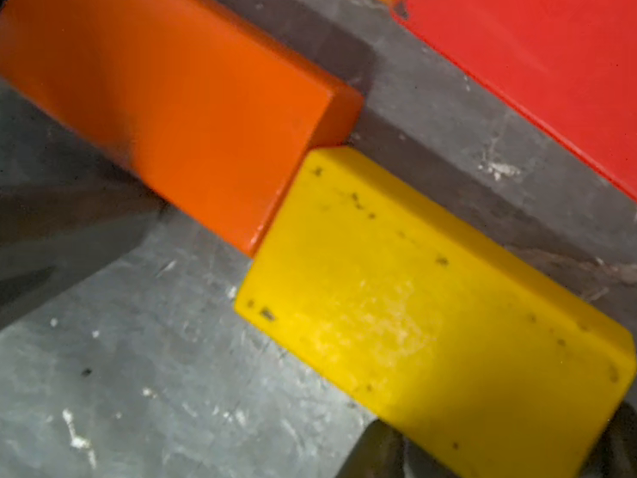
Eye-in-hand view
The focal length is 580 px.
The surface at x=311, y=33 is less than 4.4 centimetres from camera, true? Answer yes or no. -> No
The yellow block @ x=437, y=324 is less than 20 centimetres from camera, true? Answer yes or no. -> Yes
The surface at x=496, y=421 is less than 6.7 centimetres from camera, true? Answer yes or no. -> No
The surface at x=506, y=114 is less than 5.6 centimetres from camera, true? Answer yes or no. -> No
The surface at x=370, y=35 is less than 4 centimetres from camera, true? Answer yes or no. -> No
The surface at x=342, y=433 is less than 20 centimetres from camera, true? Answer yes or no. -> Yes
